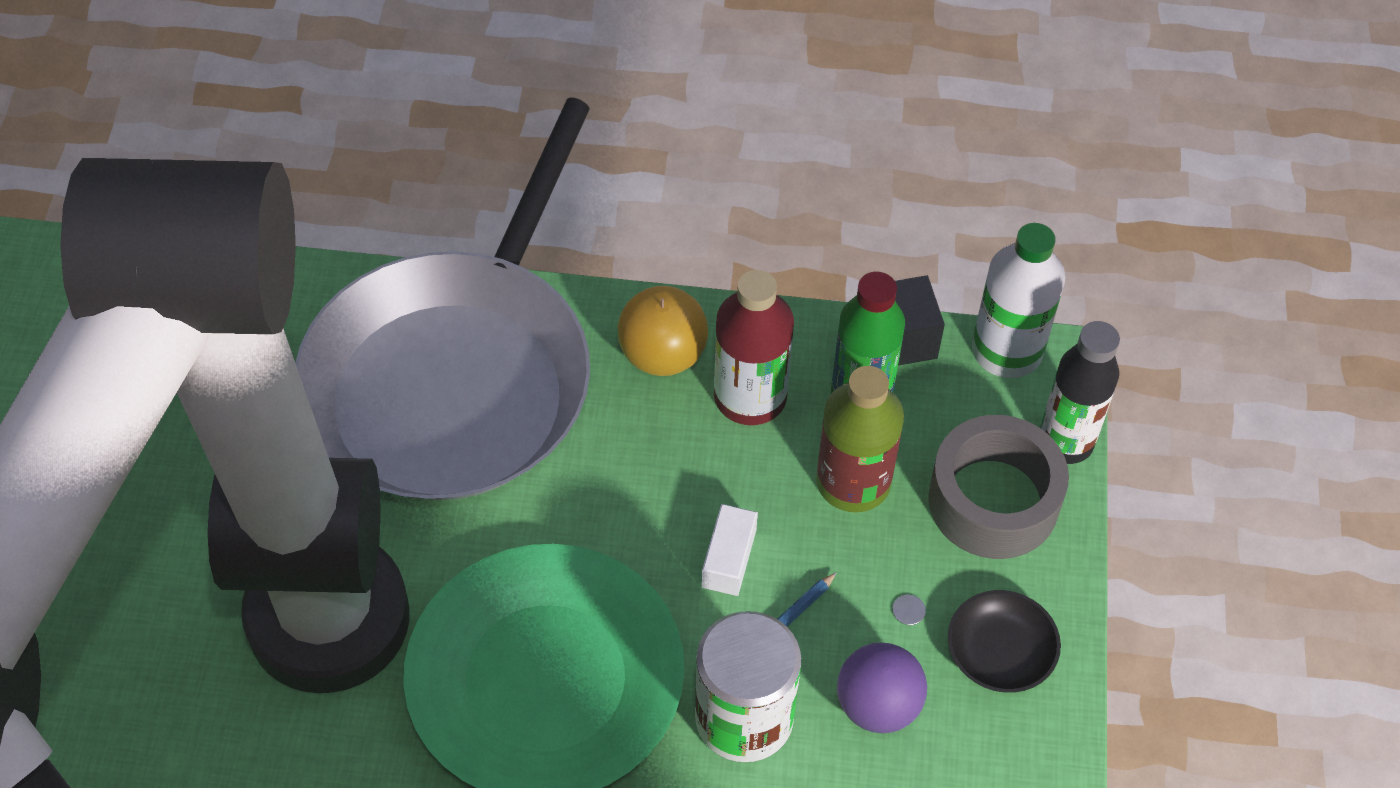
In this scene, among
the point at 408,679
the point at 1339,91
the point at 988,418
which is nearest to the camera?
the point at 408,679

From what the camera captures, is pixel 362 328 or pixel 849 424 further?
pixel 362 328

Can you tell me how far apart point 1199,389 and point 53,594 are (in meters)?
1.789

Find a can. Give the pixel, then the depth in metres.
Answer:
(746,685), 1.354 metres

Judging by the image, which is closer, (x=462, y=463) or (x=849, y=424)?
(x=849, y=424)

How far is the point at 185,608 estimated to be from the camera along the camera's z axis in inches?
59.16

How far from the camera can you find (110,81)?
281.2cm

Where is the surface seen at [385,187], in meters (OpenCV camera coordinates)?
(-0.440, -0.289, 2.712)

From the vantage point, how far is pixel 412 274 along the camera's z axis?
1.638m

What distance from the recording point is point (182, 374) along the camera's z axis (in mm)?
1058

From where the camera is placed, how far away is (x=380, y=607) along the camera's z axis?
4.811ft

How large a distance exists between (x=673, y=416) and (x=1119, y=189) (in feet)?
4.315

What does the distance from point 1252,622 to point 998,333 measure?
3.118 feet

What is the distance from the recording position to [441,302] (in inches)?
65.11

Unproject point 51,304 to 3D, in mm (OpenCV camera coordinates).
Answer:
(-555, -77, 1656)

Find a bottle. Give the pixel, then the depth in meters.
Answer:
[1019,304], 1.540 meters

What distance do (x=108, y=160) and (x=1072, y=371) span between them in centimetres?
76.4

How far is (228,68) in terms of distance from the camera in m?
2.828

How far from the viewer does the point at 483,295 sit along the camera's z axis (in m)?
1.649
